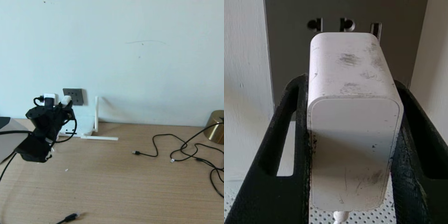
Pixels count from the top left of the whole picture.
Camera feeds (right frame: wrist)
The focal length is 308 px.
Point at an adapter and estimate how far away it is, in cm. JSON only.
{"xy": [353, 123], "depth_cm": 9.5}
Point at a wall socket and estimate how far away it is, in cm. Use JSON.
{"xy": [343, 7], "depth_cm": 16.2}
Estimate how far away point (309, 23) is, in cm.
16.6
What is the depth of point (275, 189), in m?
0.075
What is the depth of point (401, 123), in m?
0.097
